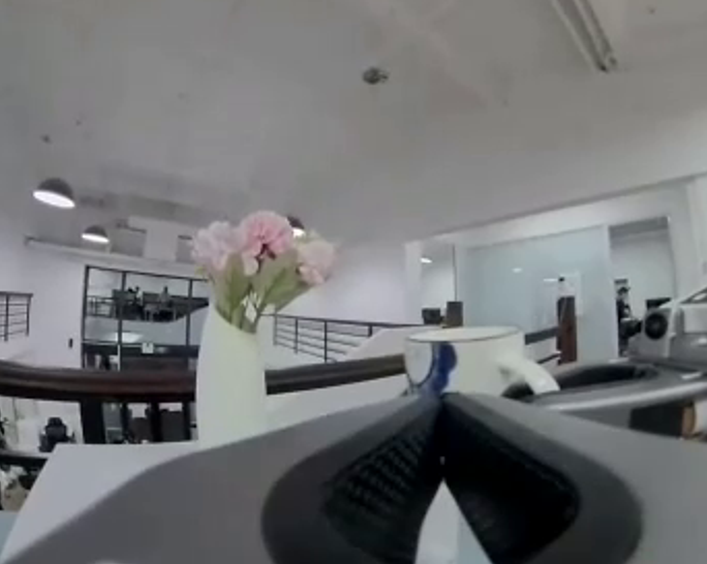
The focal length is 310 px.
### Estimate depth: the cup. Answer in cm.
16 cm

